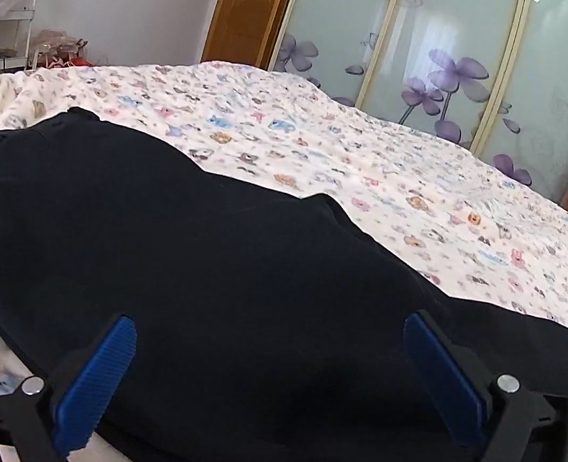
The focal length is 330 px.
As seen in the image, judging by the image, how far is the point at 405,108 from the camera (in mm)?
1956

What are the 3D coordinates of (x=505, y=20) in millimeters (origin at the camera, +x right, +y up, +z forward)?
(1459, 1348, 1414)

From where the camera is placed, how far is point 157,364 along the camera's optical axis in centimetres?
12.6

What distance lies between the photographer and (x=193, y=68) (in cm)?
74.8

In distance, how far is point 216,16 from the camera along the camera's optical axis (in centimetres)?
281.6

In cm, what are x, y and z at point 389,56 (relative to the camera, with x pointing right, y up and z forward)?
(71.0, 114.8, 187.0)

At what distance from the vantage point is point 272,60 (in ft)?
7.295

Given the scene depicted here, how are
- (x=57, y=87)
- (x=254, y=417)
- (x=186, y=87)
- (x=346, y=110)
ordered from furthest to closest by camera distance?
(x=346, y=110) > (x=186, y=87) > (x=57, y=87) > (x=254, y=417)

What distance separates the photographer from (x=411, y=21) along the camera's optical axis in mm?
1707

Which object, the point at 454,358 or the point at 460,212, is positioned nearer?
the point at 454,358

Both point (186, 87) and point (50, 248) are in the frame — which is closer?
point (50, 248)

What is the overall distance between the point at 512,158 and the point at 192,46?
305.6cm

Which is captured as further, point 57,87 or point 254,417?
point 57,87

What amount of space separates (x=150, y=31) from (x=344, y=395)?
303.7 cm

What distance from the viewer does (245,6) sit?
2589 millimetres

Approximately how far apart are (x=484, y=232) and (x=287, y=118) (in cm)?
44.6

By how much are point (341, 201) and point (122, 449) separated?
0.332 m

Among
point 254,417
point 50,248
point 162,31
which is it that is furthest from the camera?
point 162,31

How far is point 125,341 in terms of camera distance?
0.095m

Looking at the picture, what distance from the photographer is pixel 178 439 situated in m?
0.103

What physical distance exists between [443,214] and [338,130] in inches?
15.18

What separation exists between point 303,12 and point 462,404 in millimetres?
2512

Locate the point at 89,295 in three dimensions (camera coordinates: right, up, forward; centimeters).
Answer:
(-9.8, -3.3, 14.2)
